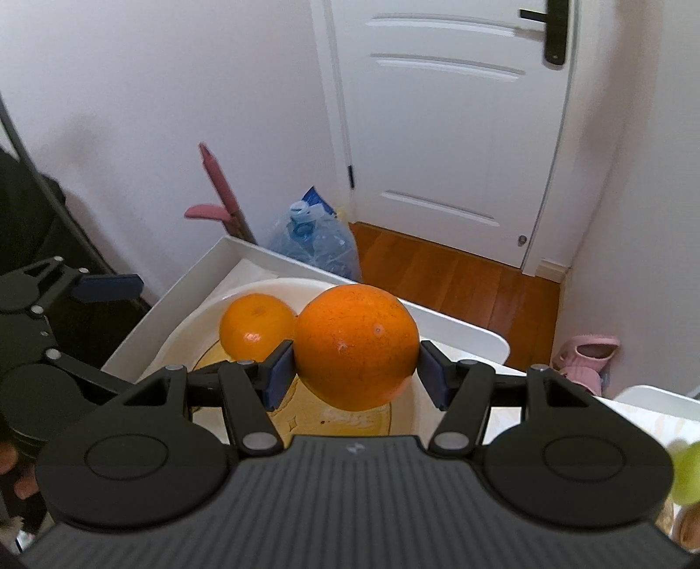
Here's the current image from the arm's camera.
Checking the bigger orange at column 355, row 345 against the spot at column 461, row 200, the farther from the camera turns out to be the spot at column 461, row 200.
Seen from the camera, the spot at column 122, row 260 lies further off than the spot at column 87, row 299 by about 45.1 centimetres.
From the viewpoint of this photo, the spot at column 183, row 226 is 75.5 centimetres away.
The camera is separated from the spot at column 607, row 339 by 46.4 centimetres.
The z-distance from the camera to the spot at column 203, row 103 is 67.2 centimetres.
